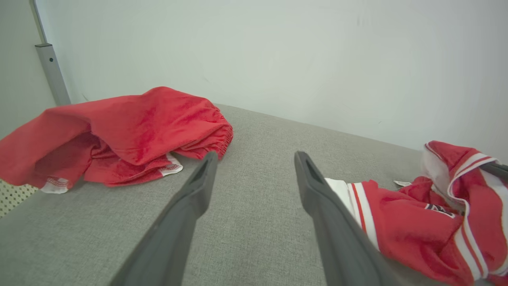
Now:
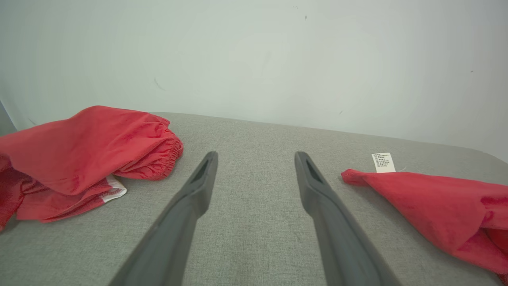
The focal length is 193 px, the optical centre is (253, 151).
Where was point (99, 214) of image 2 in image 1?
[157, 186]
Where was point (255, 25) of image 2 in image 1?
[306, 26]
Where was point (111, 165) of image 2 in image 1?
[176, 142]
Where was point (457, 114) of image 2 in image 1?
[504, 139]
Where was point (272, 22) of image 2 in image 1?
[323, 24]
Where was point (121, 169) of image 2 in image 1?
[182, 147]
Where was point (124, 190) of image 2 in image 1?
[180, 167]
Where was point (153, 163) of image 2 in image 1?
[210, 146]
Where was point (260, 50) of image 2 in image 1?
[307, 51]
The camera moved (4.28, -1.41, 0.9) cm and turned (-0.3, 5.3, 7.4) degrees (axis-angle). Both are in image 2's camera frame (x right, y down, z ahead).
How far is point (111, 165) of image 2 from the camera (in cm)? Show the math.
Same point in image 1: (176, 142)
Lens distortion: small
Without the rotation = (176, 142) rotated by (0.3, -5.3, -7.4) degrees = (154, 152)
Shift in x = 154 - 111 = 43 px
Pixels from centre = 154 - 253 = -99 px
Depth = (focal length * move right - pixels from centre * move ahead) / shift = (193 * 4.28 - (-99) * 0.9) / 43 = (826.04 - (-89.1)) / 43 = 915.14 / 43 = 21.3 cm
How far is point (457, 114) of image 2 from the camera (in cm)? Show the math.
Same point in image 1: (504, 139)
Lens distortion: too large to triangulate
Estimated depth: about 60.7 cm
